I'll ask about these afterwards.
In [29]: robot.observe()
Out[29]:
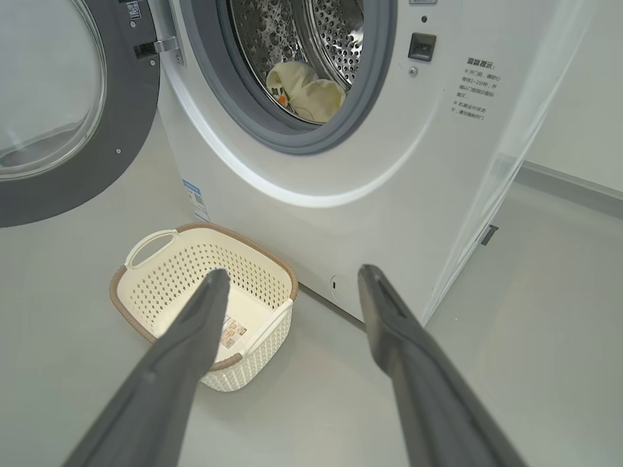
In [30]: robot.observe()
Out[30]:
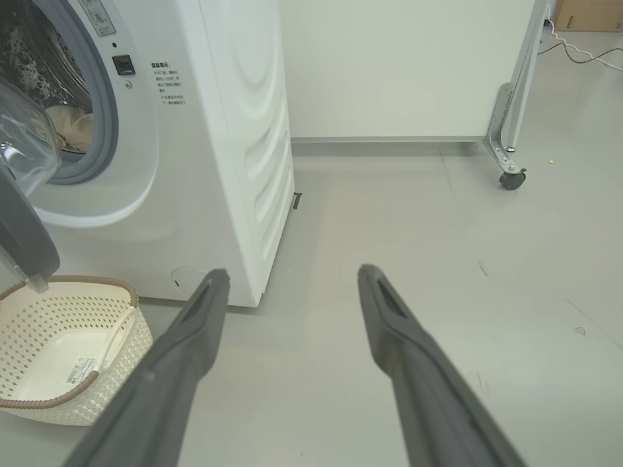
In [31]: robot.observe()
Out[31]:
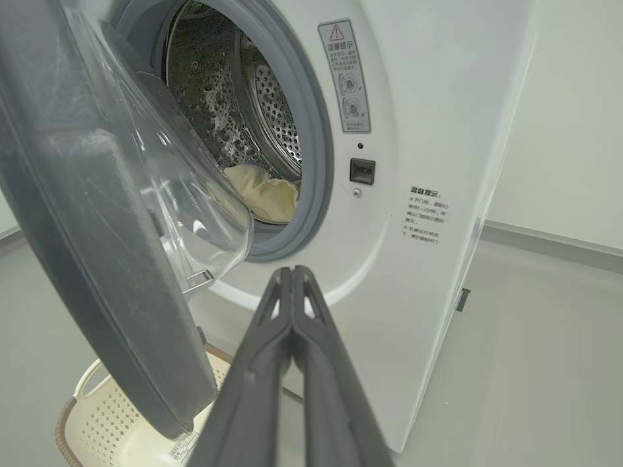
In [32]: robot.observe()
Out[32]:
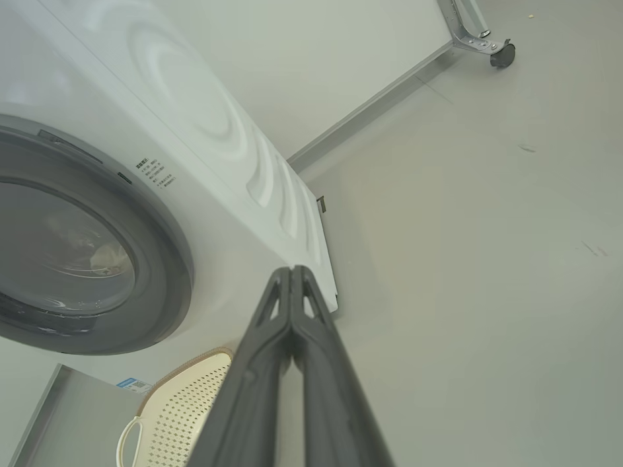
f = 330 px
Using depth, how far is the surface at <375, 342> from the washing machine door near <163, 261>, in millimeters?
around 394 millimeters
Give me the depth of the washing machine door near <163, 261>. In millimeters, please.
around 480 millimeters
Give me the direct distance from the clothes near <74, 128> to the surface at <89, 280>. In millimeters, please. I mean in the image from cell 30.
around 276 millimeters
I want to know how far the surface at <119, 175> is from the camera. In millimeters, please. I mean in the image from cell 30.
around 489 millimeters
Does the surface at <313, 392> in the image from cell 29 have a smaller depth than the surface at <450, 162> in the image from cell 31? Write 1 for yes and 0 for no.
0
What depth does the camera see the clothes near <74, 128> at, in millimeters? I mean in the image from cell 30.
around 560 millimeters
